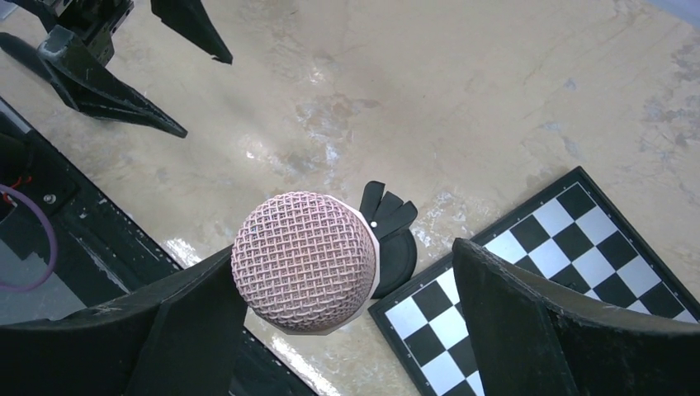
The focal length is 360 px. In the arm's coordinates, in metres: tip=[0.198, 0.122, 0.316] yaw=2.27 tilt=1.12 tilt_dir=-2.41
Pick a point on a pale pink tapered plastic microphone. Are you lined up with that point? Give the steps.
Pale pink tapered plastic microphone: pixel (305, 256)
Spot straight below the gripper: (352, 266)
Error right in the image ≈ -0.012 m
Error up in the image ≈ -0.002 m
Image right, in the arm's axes = (cos(yaw), sin(yaw)) = (cos(2.27), sin(2.27)) = (-0.644, 0.765)
Image up, in the arm's axes = (-sin(yaw), cos(yaw)) = (-0.765, -0.644)
Move = error right × image right + error up × image up = -0.012 × (-0.644, 0.765) + (-0.002) × (-0.765, -0.644) = (0.009, -0.008) m
Goal = tip + move = (0.198, 0.122) + (0.009, -0.008) = (0.207, 0.114) m
Distance to move = √(0.009² + (-0.008)²) = 0.012 m
Lined up (within 0.02 m)? 0.012 < 0.02, so yes
